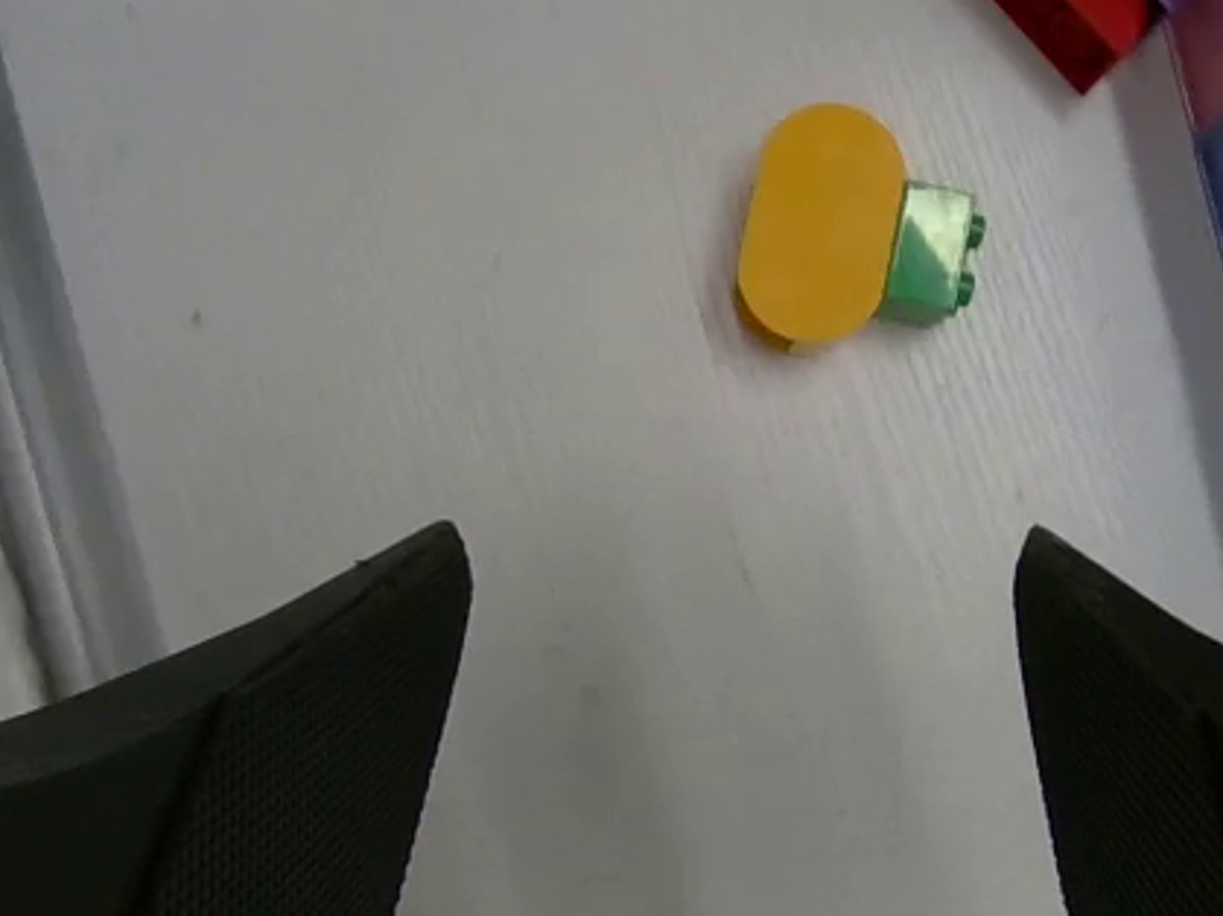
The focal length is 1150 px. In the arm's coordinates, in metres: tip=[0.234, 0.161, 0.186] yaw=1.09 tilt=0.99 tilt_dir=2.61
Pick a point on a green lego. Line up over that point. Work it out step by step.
Green lego: pixel (932, 281)
Where the gripper would land: (716, 550)
Error right in the image ≈ 0.055 m
Error up in the image ≈ 0.070 m
Image right, in the arm's axes = (cos(yaw), sin(yaw)) = (cos(1.09), sin(1.09)) = (0.462, 0.887)
Image up, in the arm's axes = (-sin(yaw), cos(yaw)) = (-0.887, 0.462)
Move = error right × image right + error up × image up = 0.055 × (0.462, 0.887) + 0.070 × (-0.887, 0.462) = (-0.037, 0.081) m
Target = tip + move = (0.234, 0.161) + (-0.037, 0.081) = (0.197, 0.242) m
Distance to move = √((-0.037)² + 0.081²) = 0.089 m
Already lined up (within 0.02 m)? 0.089 ≥ 0.02, so no
